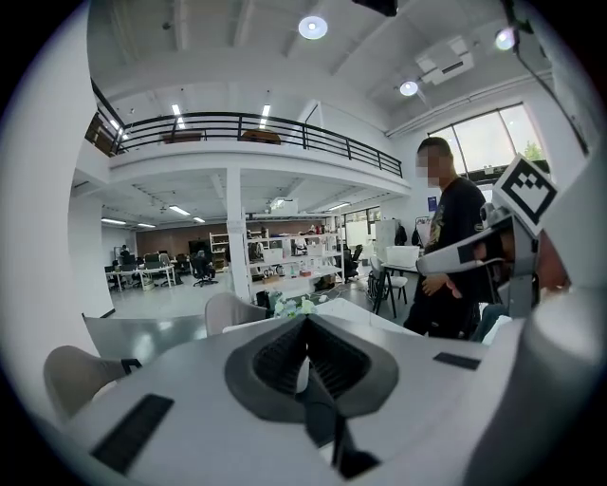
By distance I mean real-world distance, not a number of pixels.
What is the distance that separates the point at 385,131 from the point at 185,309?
26.398 ft

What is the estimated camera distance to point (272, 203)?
2.780 metres

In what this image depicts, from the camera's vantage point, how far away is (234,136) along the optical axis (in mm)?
2166

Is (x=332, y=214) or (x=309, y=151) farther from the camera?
(x=332, y=214)

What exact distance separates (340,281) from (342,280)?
0.309 meters

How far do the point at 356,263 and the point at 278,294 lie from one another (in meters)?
2.520

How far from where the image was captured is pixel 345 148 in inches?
127.63

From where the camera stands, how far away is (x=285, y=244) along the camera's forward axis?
281.68 inches

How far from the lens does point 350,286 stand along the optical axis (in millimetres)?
3140

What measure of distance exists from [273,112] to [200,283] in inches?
253.47

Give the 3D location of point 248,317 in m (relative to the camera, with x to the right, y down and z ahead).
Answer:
(-0.396, 0.567, 0.962)

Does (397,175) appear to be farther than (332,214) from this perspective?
Yes

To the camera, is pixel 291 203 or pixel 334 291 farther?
pixel 334 291

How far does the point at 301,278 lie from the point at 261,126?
3.388 meters

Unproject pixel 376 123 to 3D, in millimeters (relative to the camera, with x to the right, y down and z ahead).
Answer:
(2614, -4169, 3800)

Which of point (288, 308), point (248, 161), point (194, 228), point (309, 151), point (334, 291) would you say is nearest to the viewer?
point (288, 308)

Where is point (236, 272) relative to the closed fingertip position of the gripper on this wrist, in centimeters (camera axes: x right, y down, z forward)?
(-102.7, 42.8, 198.2)

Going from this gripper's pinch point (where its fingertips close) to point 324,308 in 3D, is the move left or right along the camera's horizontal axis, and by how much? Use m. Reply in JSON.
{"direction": "right", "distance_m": 0.122}

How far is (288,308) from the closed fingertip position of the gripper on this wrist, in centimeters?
44.8

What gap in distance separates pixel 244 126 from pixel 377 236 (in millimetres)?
5460

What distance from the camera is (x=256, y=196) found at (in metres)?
4.276

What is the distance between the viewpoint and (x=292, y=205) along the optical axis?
102.25 inches

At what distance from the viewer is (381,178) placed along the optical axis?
3432mm

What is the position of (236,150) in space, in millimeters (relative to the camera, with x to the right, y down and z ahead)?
(-1057, -1496, 1962)

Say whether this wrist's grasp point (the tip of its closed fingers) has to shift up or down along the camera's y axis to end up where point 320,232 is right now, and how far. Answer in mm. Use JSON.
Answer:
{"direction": "up", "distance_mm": 261}

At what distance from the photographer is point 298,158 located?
2466mm

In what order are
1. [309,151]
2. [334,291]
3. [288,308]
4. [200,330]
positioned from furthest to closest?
[334,291]
[309,151]
[200,330]
[288,308]
